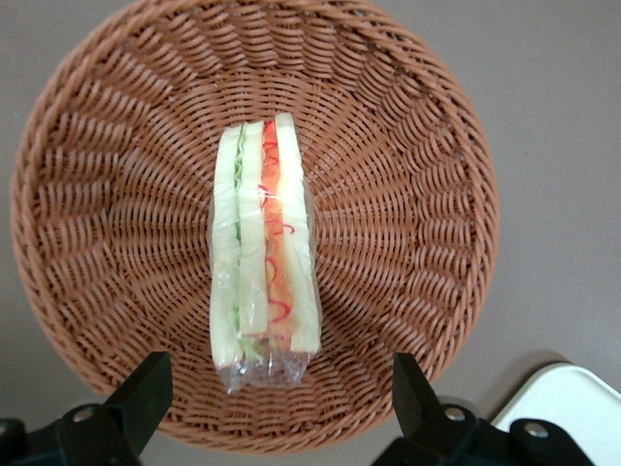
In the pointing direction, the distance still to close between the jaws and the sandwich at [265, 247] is two centimetres.
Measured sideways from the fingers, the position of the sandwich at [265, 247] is one centimetre left.
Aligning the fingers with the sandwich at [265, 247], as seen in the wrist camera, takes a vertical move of five centimetres up.
